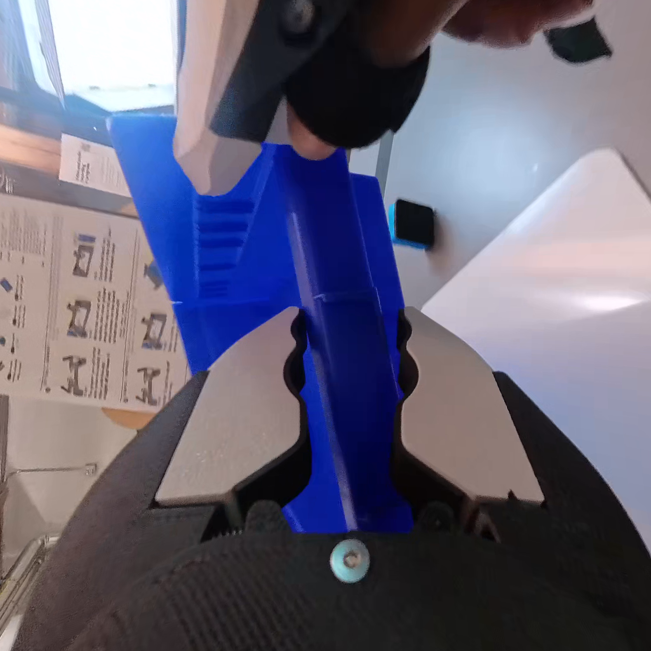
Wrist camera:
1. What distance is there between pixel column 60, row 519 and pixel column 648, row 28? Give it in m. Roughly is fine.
They're about 6.19 m apart.
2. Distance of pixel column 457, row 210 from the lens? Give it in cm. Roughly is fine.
The depth is 35 cm.
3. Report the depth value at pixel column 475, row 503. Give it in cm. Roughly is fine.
Estimated at 6 cm.
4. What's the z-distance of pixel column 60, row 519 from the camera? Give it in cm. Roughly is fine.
Around 451 cm.
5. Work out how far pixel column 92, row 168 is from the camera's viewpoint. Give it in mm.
It's about 2242 mm away.
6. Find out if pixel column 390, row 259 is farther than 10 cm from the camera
yes
